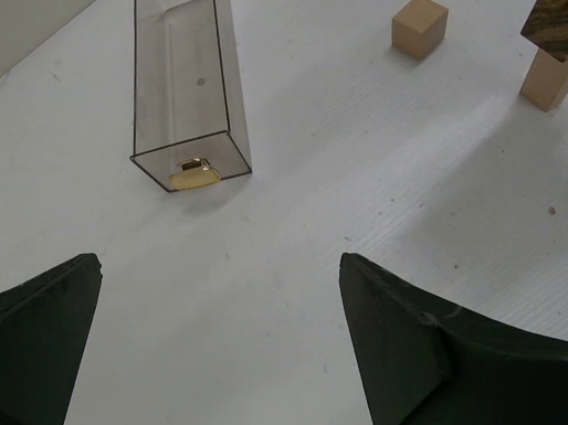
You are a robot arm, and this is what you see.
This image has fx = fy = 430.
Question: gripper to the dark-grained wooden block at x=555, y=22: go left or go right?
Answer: right

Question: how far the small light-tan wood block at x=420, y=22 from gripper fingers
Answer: about 28.6 centimeters

